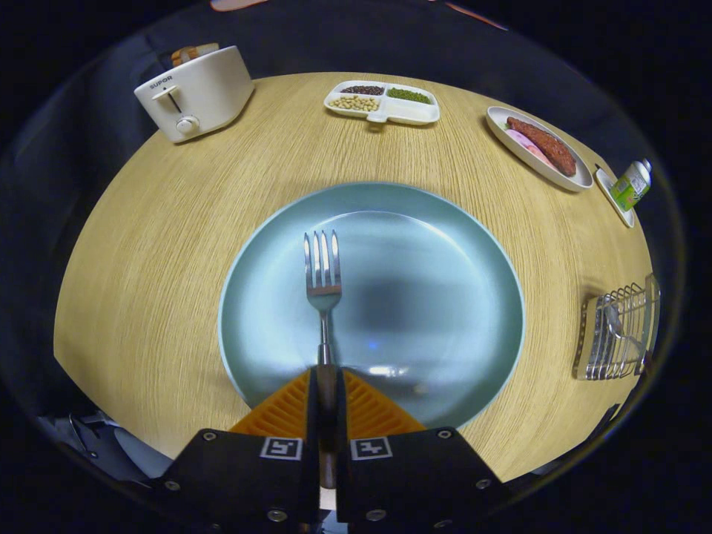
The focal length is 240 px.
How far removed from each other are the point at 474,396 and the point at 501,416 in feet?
0.166

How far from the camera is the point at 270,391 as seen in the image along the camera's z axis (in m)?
0.125

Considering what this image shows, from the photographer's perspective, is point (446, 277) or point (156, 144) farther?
point (156, 144)

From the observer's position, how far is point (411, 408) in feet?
0.416

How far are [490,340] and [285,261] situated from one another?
6.13 inches

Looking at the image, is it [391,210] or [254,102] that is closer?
[391,210]

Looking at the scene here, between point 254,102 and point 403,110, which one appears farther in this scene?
point 254,102

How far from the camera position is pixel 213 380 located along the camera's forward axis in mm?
136

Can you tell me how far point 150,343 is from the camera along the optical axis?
14.2 cm

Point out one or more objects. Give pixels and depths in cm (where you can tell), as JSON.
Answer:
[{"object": "steel fork", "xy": [322, 278], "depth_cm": 16.1}, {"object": "pale blue plate", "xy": [440, 245], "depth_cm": 17.3}, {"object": "small green bottle", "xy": [633, 183]}, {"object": "wire cutlery holder", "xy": [618, 334]}, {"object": "cream toaster", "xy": [196, 93]}, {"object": "round wooden table", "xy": [158, 245], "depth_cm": 18.1}]

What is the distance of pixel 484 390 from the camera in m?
0.120

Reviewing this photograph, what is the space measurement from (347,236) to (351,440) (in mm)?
144

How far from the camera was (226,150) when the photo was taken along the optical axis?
0.236m

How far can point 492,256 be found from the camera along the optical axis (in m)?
0.156

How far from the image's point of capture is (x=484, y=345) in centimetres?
14.1

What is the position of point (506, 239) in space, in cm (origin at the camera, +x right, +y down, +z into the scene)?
(13.6, -2.9, 18.6)

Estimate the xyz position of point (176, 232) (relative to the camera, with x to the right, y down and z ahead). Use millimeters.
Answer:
(-171, -41, 187)

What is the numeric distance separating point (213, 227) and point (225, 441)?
0.194 metres
